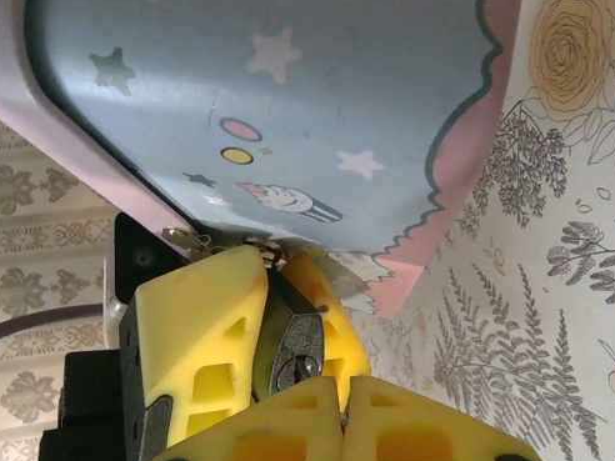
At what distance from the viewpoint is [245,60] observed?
0.060 meters

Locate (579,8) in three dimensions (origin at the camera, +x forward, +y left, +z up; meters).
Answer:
(0.137, -0.081, 0.066)

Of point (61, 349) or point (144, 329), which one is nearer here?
point (144, 329)

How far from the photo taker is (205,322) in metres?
0.115

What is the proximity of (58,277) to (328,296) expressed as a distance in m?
0.668

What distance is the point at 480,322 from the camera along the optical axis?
233mm

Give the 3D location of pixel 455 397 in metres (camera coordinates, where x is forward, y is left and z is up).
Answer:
(0.278, -0.085, -0.096)

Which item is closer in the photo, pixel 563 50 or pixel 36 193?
pixel 563 50

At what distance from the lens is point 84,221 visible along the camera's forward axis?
0.694m

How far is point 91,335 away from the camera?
691 millimetres

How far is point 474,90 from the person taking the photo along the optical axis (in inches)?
2.22

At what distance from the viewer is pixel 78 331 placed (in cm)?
68.9

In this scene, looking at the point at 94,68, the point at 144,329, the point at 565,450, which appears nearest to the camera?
the point at 94,68

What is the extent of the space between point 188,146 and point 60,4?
2.4 cm

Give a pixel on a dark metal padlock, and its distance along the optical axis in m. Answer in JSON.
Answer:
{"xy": [295, 347], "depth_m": 0.113}

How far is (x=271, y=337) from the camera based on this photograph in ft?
0.378

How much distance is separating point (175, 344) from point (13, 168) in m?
0.690

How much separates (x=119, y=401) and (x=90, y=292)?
1.909 ft
